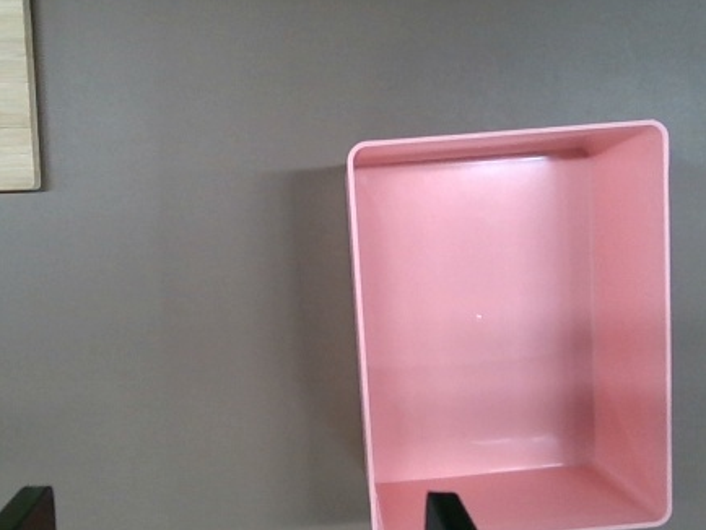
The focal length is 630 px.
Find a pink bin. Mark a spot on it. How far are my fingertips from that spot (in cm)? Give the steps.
Where the fingertips would meet: pixel (245, 503), depth ~ 16.4 cm
Pink bin: pixel (513, 247), depth ~ 57.6 cm
Forward = object depth - fingertip depth = 57.6 - 16.4 = 41.2 cm
Right of the fingertips ~ 21.8 cm
Down from the fingertips ~ -8.4 cm
Distance = sqrt(forward**2 + right**2 + down**2) = sqrt(41.2**2 + 21.8**2 + (-8.4)**2) = 47.4 cm
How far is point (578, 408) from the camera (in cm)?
59.2
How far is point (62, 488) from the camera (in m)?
0.589
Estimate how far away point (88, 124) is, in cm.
55.7
